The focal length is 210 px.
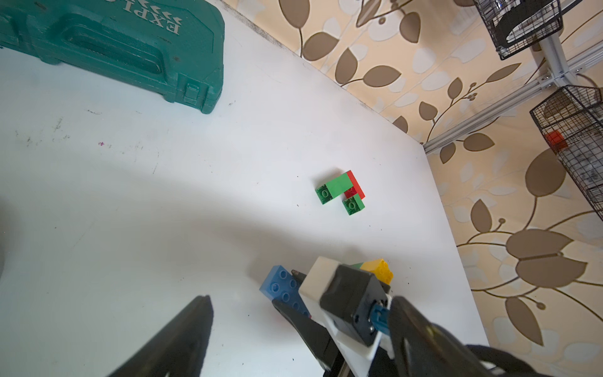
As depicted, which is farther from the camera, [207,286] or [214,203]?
[214,203]

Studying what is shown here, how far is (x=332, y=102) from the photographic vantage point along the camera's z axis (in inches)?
23.08

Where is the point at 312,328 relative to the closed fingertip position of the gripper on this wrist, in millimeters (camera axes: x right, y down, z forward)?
(10, 74, 104)

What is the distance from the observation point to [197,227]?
0.265 metres

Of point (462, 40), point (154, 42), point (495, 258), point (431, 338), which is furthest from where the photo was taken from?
point (495, 258)

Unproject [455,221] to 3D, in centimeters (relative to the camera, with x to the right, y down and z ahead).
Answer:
(57.8, 11.5, 78.1)

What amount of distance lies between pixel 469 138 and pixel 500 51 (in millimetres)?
451

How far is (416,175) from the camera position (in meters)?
0.721

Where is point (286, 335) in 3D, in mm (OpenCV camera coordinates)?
(-19, 181, 277)

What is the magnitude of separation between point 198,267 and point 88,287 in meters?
0.093

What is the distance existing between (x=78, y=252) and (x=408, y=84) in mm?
832

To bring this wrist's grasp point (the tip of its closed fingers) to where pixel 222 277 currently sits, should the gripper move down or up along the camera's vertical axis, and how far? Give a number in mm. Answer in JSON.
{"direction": "down", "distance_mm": 53}

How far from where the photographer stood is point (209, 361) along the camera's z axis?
221mm

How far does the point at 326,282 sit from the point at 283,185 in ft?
0.790

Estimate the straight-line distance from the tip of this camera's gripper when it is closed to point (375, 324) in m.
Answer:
0.065

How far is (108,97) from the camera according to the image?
0.866ft

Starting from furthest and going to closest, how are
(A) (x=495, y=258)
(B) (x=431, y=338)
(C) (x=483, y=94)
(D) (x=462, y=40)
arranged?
(C) (x=483, y=94) → (A) (x=495, y=258) → (D) (x=462, y=40) → (B) (x=431, y=338)

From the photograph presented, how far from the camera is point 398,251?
49.4 centimetres

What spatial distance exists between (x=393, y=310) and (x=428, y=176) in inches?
32.52

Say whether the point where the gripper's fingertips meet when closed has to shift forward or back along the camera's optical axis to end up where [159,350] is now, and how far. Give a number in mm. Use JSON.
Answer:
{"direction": "back", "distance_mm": 32}

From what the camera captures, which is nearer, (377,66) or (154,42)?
(154,42)

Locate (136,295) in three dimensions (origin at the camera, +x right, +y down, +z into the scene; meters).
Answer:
(-0.165, 0.100, 0.209)

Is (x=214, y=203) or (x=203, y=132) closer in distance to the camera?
(x=214, y=203)

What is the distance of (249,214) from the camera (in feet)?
1.024

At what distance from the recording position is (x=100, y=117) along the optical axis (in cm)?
25.0

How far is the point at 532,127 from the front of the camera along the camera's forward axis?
26.27 inches

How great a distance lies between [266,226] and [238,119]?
0.184 meters
